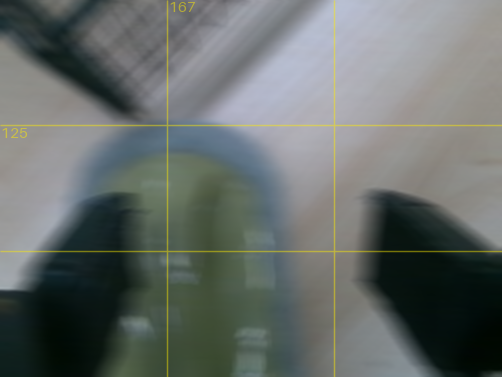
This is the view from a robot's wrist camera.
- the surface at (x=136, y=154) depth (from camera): 17.3 cm
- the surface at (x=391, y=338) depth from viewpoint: 17.2 cm
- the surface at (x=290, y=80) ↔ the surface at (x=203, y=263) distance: 8.1 cm
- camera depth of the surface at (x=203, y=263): 14.8 cm
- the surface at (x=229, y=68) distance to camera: 17.6 cm
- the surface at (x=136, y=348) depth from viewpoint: 13.6 cm
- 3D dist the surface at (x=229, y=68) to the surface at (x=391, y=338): 12.5 cm
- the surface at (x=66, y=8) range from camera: 17.5 cm
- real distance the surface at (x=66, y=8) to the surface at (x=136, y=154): 6.8 cm
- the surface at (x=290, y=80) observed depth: 17.6 cm
